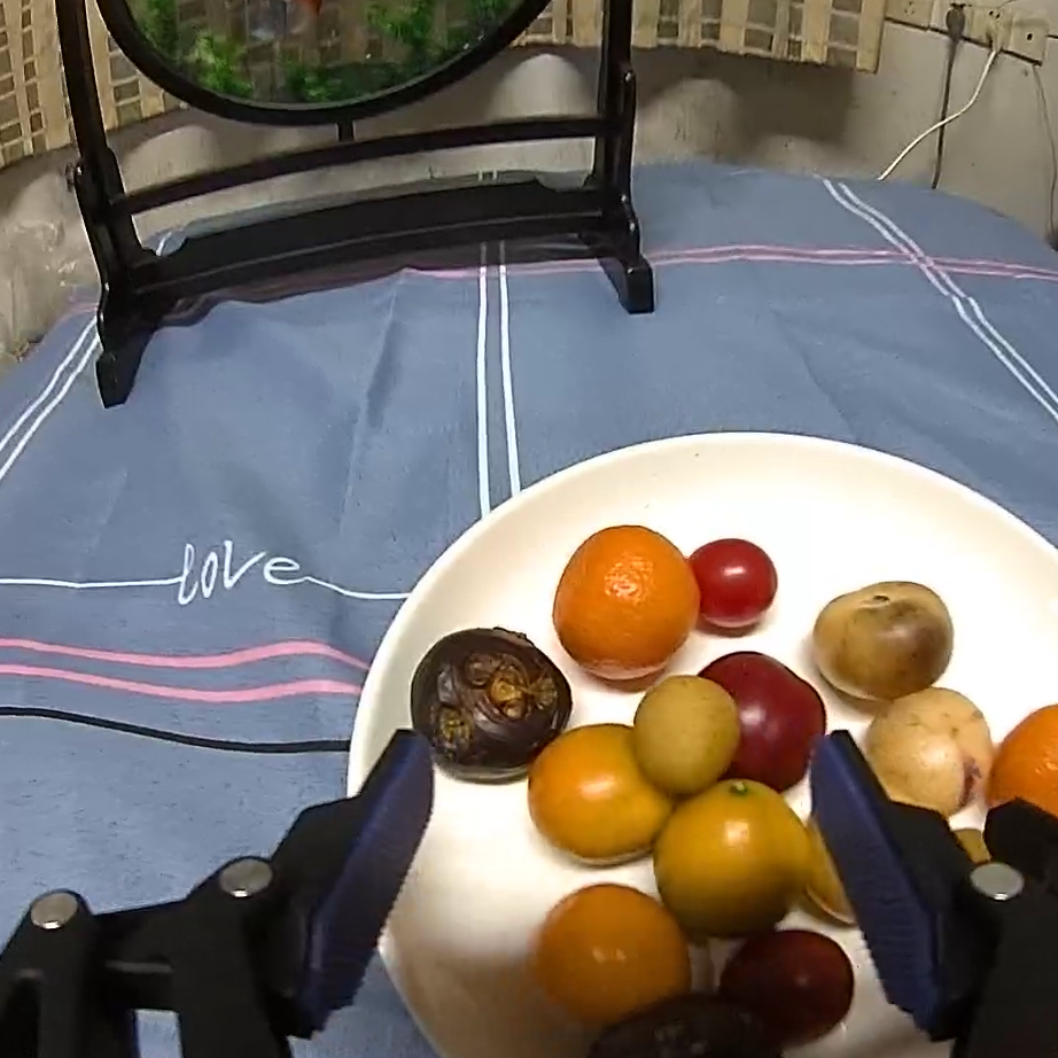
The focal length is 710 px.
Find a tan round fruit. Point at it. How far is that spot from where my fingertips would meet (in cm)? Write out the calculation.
Where the fingertips would meet: at (617, 741), depth ≈ 13.1 cm
Tan round fruit: at (685, 728), depth ≈ 15.5 cm
Ahead = object depth - fingertip depth = 15.5 - 13.1 = 2.4 cm
Right of the fingertips ≈ 1.5 cm
Down from the fingertips ≈ 0.3 cm
Straight-line distance = √(ahead² + right² + down²) = √(2.4² + 1.5² + 0.3²) = 2.8 cm
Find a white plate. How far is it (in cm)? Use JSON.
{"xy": [838, 515], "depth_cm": 26.4}
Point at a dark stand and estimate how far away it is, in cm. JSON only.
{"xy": [430, 219], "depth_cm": 40.8}
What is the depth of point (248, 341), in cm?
36.9
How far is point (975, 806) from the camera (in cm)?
19.2
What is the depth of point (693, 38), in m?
0.799
